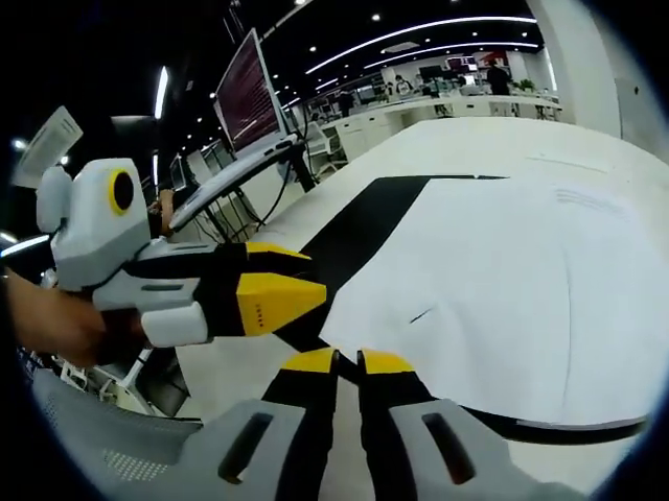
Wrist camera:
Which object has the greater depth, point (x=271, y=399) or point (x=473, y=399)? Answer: point (x=473, y=399)
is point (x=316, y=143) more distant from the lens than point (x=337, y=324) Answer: Yes
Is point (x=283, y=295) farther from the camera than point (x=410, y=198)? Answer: No
